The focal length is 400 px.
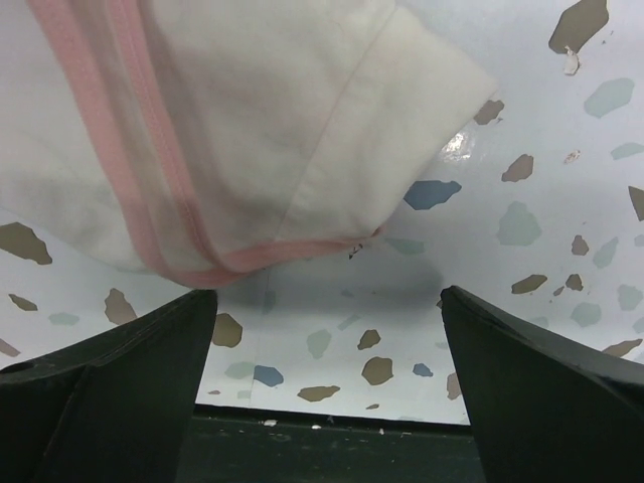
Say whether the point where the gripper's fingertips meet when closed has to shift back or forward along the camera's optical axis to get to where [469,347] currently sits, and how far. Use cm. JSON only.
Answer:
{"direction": "back", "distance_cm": 2.6}

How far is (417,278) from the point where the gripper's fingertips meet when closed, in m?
0.036

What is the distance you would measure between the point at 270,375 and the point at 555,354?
126 mm

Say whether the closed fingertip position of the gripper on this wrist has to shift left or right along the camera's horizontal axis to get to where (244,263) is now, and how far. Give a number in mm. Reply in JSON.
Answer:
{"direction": "left", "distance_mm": 27}

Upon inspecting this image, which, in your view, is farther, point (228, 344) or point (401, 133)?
point (228, 344)

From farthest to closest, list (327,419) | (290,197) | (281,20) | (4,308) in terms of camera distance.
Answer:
(327,419), (4,308), (290,197), (281,20)

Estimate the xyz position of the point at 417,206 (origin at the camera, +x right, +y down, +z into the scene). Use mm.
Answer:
(30, -14, 135)

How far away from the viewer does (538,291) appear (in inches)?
6.26

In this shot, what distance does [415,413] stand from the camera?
20.0 cm

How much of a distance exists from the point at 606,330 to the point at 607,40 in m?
0.123

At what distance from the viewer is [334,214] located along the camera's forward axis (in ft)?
0.425

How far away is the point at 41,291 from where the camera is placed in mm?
147

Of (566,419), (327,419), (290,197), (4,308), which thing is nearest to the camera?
(566,419)

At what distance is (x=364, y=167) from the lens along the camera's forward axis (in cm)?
11.6

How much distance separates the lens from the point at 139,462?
9.3 cm

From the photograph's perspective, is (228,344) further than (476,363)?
Yes

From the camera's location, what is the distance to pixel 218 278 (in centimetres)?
13.3

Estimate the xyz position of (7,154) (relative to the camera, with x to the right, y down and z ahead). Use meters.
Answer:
(-0.083, -0.024, 0.100)

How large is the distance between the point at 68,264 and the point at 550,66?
170 millimetres

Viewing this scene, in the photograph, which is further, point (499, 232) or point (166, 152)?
point (499, 232)

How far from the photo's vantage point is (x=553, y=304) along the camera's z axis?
0.163m

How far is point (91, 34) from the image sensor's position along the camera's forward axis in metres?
0.088

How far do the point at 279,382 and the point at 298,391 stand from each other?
0.011 meters

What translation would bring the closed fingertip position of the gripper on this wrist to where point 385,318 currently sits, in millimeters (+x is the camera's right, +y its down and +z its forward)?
(24, 11, 14)

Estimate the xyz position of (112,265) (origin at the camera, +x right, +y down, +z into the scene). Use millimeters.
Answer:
(-68, 5, 123)

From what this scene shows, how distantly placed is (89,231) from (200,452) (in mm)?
144

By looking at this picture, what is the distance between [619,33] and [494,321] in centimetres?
8.7
